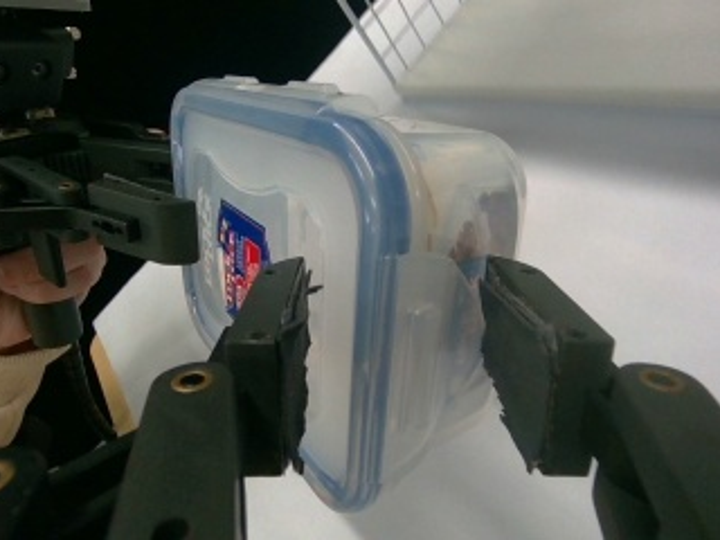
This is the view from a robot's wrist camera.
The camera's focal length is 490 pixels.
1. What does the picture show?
A gripper's black jaws are on either side of a clear plastic food container above a white surface, with a second gripper device and a hand at the left.
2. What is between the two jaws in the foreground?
A clear plastic lidded container
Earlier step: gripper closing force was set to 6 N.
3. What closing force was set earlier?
6 N
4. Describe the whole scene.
A clear plastic container with a blue-edged lid is tipped on its side between the dark jaws of a gripper. Another black gripper device is at the left, with part of a person's hand behind it. A white surface lies below, and a white wire rack is partly visible at the top.
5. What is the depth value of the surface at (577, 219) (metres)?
0.234 metres
